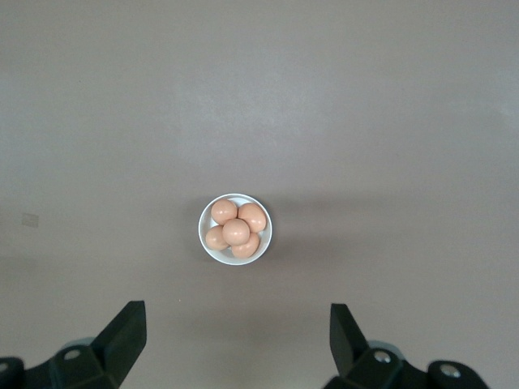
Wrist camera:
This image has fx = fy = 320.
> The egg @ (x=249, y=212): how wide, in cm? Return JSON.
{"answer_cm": 3.3}
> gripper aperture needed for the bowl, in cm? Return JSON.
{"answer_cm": 12.0}
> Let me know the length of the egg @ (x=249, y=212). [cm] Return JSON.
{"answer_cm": 5.3}
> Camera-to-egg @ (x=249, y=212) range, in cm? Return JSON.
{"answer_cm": 50.7}
